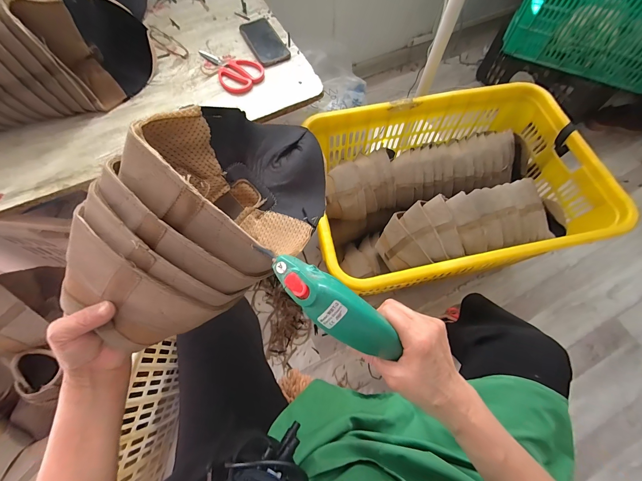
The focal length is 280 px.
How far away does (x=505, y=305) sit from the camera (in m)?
0.962

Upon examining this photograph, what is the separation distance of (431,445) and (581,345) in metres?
0.863

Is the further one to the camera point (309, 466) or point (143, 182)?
point (309, 466)

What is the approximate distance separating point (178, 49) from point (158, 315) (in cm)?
69.7

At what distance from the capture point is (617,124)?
1.285m

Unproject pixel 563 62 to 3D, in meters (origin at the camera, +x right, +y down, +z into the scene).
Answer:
(0.928, -0.682, 1.070)

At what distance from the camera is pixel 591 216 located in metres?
0.745

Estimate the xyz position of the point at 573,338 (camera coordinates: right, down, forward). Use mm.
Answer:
(836, 325, 927)

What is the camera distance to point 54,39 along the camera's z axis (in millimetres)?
506

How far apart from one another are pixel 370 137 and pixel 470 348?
2.179 feet

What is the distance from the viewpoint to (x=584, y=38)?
3.261 ft

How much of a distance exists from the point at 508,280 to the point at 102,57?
1.314 m

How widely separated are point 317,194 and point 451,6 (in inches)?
30.10

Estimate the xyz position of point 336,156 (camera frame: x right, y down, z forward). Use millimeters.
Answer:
(53, -282, 937)

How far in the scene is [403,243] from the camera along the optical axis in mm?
786

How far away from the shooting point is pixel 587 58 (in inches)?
40.49

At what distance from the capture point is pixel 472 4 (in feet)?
4.820

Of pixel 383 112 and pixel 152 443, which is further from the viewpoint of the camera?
pixel 383 112

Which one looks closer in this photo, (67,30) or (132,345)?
(132,345)

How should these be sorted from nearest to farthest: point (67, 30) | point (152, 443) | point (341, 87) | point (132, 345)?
point (132, 345)
point (67, 30)
point (152, 443)
point (341, 87)

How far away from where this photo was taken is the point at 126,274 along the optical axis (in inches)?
9.55

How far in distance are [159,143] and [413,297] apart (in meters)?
0.904

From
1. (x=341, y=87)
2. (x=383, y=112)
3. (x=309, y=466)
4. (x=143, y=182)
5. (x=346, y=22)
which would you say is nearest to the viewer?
(x=143, y=182)
